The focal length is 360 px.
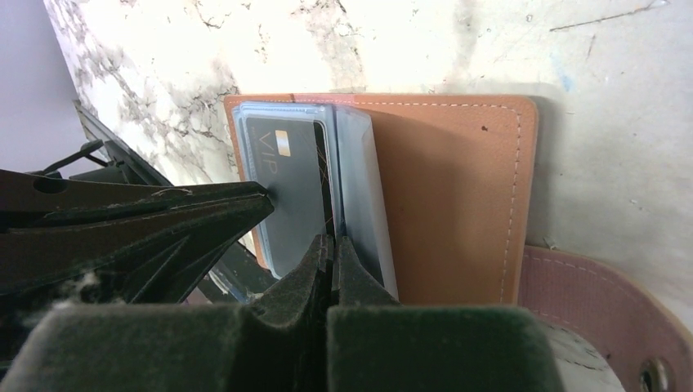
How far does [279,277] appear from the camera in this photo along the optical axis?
0.649 feet

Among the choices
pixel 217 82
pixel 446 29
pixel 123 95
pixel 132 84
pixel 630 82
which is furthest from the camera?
pixel 123 95

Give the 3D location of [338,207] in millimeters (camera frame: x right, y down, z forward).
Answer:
(-4, 3, 138)

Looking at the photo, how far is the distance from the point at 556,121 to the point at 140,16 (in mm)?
284

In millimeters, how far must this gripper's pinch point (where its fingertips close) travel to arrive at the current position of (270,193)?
45

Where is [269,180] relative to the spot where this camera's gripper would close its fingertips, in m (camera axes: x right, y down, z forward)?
(-0.032, -0.027, 0.018)

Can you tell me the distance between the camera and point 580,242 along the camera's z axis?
8.9cm

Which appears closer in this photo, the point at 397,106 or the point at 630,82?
the point at 630,82

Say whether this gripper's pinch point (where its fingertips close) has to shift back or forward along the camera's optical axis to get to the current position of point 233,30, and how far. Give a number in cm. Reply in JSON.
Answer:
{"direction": "forward", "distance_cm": 2.1}

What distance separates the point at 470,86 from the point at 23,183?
15.1 centimetres

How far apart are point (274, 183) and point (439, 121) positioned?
9.0 centimetres

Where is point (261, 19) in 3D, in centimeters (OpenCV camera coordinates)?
(-3.7, -7.7, 15.1)

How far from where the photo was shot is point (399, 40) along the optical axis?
10.6cm

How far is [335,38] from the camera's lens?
124 mm

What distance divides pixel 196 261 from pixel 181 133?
148 mm

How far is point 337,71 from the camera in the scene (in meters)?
0.129

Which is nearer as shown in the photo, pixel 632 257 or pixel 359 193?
pixel 632 257

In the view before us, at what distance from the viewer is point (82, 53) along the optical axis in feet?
1.410

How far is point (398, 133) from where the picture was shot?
11.3 cm

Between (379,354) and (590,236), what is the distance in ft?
0.262

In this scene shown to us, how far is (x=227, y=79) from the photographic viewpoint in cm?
19.1

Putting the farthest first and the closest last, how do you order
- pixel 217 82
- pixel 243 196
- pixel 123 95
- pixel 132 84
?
pixel 123 95 > pixel 132 84 > pixel 217 82 > pixel 243 196

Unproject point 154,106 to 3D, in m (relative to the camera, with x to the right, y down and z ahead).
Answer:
(-0.165, -0.078, 0.299)

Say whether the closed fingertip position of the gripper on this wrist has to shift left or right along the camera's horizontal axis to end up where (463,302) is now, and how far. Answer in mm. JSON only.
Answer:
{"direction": "right", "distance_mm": 44}

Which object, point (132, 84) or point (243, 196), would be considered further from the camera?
point (132, 84)

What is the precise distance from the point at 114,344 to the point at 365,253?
0.341ft

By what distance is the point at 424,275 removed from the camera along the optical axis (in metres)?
0.126
